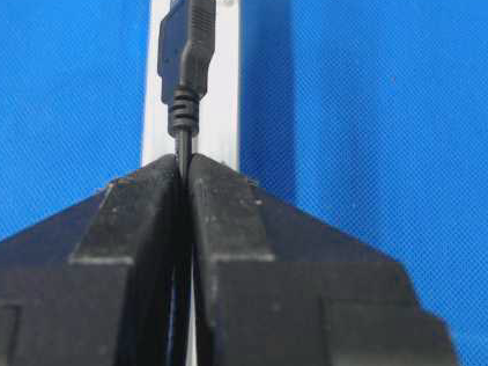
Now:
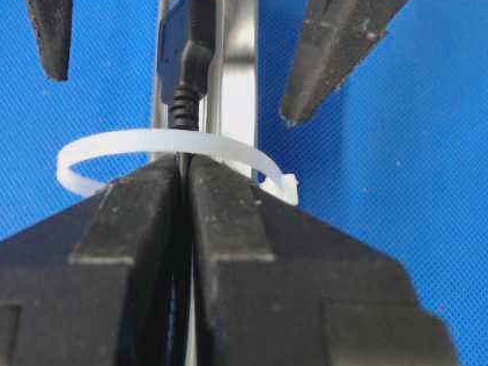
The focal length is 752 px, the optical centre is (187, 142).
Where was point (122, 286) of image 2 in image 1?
on the gripper
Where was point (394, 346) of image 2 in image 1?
on the gripper
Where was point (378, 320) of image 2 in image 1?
on the gripper
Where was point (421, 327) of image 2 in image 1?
on the gripper
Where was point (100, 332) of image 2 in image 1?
on the gripper
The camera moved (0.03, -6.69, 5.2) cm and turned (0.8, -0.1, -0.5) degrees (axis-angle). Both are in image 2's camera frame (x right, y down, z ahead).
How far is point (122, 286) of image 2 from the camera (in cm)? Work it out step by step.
Same point in image 1: it moves with the camera, so can't triangulate
Estimated depth: about 7.5 cm
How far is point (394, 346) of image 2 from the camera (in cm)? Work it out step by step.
Same point in image 1: it moves with the camera, so can't triangulate
Estimated depth: about 6.8 cm
